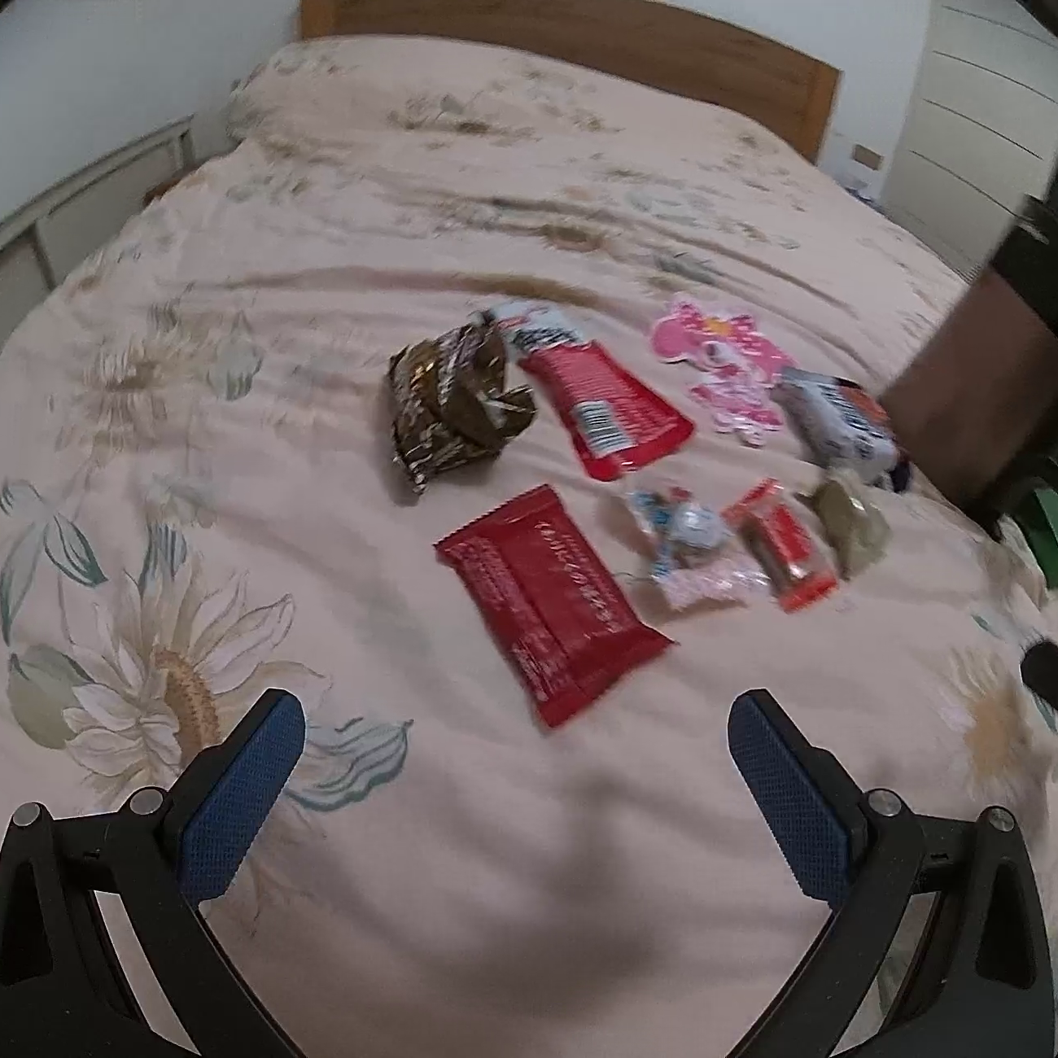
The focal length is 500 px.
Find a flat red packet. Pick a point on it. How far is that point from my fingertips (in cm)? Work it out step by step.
Where the fingertips would meet: pixel (511, 680), depth ≈ 13.1 cm
Flat red packet: pixel (552, 599), depth ≈ 17.7 cm
Ahead = object depth - fingertip depth = 17.7 - 13.1 = 4.6 cm
Right of the fingertips ≈ 1.4 cm
Down from the fingertips ≈ -1.7 cm
Total distance = sqrt(ahead^2 + right^2 + down^2) = sqrt(4.6^2 + 1.4^2 + (-1.7)^2) = 5.1 cm
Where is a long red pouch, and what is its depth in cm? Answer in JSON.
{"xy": [609, 408], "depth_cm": 23.7}
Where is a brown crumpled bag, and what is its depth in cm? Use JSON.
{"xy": [454, 408], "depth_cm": 18.9}
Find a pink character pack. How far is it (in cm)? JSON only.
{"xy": [727, 375], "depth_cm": 25.7}
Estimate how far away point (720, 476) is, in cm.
22.6
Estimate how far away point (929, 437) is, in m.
0.26
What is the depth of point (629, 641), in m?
0.17
